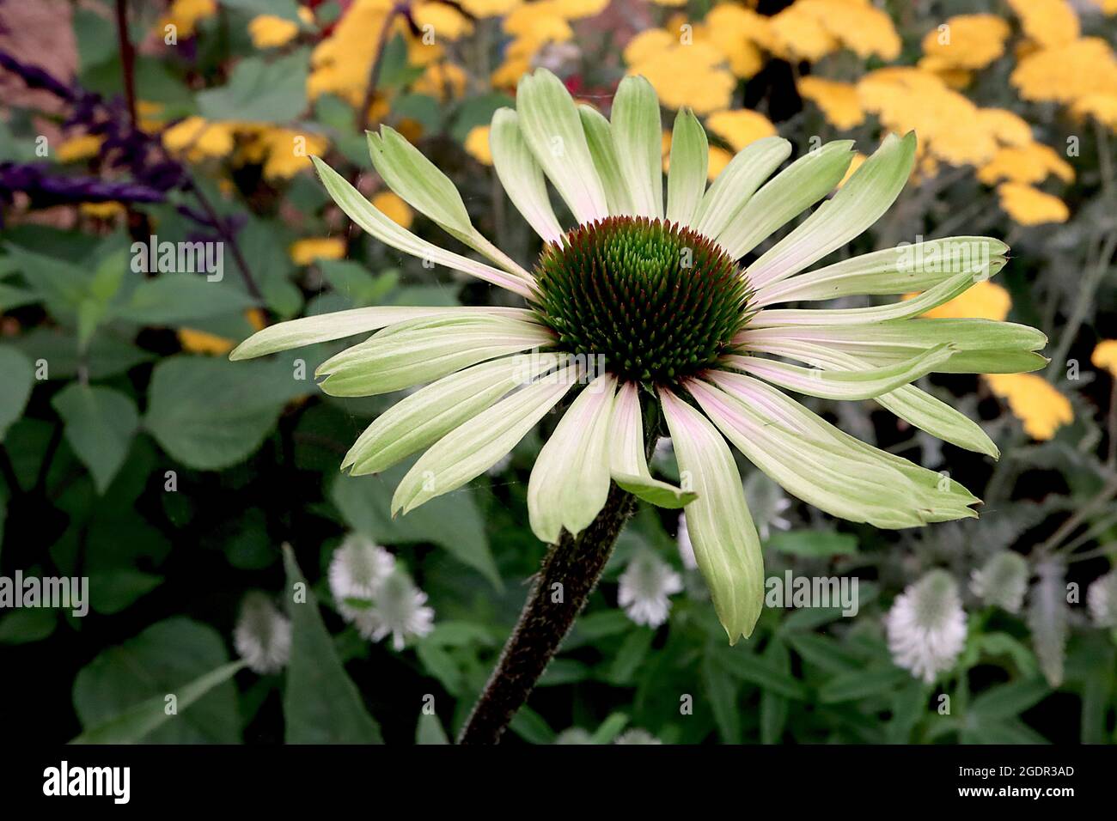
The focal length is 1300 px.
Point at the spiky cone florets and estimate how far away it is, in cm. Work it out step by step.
Position in the image: (641, 297)
Edges: (536, 275), (744, 319)
Size in the image = √((744 − 536)² + (319 − 275)²) = 213 px
True size ≈ 3.1 cm
Distance = focal length × true size / size in the image = 1300 × 3.1 / 213 = 18.9 cm
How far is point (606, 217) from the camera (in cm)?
19.9
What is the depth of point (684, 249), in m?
0.19
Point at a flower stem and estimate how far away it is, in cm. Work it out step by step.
Position in the image: (547, 617)
Edges: (473, 742), (621, 489)
Size in the image = √((621 − 473)² + (742 − 489)²) = 293 px
True size ≈ 4.2 cm
Distance = focal length × true size / size in the image = 1300 × 4.2 / 293 = 18.6 cm
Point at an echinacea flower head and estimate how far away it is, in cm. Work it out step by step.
Position in the image: (667, 326)
Edges: (242, 343), (1041, 365)
Size in the image = √((1041 − 242)² + (365 − 343)²) = 799 px
True size ≈ 10.8 cm
Distance = focal length × true size / size in the image = 1300 × 10.8 / 799 = 17.6 cm
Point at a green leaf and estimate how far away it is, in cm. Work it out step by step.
Position in the image: (319, 677)
Edges: (285, 545), (336, 742)
Size in the image = √((336 − 285)² + (742 − 545)²) = 203 px
True size ≈ 3.3 cm
Distance = focal length × true size / size in the image = 1300 × 3.3 / 203 = 21.1 cm
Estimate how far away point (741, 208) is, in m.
0.19
